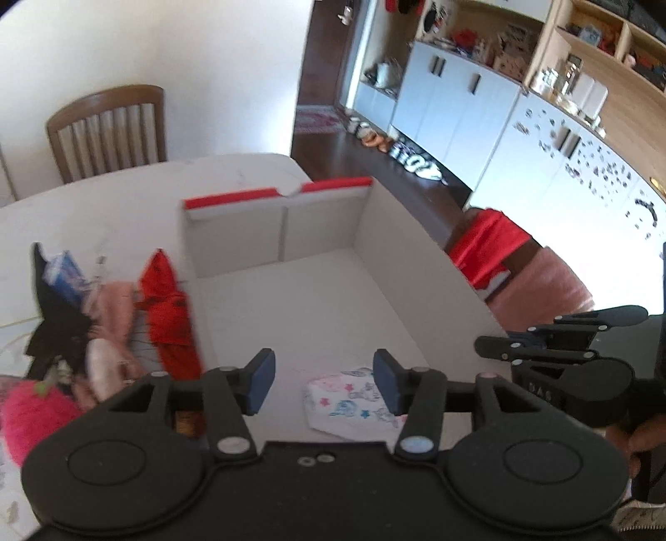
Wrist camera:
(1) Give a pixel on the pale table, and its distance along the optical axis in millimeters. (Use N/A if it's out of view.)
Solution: <104, 217>, 369mm
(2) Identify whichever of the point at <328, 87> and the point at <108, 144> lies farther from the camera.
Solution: point at <328, 87>
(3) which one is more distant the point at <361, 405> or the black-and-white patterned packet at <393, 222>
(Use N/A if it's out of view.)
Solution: N/A
